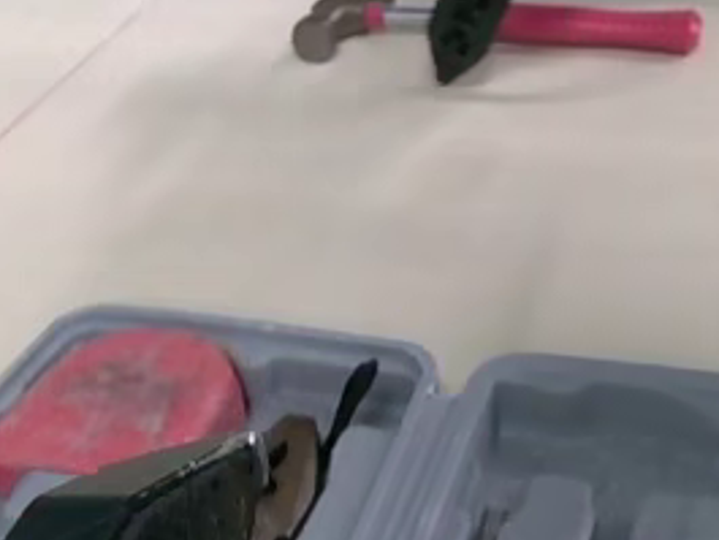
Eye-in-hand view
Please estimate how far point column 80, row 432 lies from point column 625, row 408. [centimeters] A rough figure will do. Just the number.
14

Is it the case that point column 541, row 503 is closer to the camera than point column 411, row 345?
Yes.

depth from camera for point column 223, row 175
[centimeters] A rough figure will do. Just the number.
43

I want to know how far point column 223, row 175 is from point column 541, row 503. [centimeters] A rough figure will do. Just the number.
22

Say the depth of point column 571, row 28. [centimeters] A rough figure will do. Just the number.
48

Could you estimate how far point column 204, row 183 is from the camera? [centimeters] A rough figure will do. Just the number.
43

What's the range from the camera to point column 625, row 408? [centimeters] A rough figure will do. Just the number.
28

